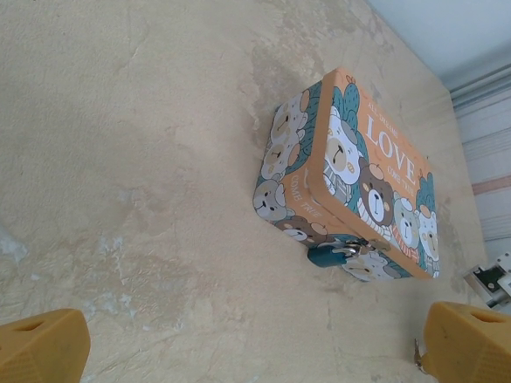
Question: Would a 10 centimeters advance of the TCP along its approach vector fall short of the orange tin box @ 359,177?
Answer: Yes

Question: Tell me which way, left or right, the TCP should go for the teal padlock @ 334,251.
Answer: right

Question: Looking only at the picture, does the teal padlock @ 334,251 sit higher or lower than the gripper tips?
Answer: Higher

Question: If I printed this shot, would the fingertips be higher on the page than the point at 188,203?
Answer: No

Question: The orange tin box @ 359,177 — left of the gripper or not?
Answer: No

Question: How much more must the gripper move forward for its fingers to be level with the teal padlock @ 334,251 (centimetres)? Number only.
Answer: 17.0

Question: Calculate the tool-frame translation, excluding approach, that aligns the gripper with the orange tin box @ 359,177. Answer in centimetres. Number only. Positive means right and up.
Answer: 8.0, -2.7

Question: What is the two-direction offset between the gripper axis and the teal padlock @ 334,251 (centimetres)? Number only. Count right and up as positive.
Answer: 7.0, -9.6

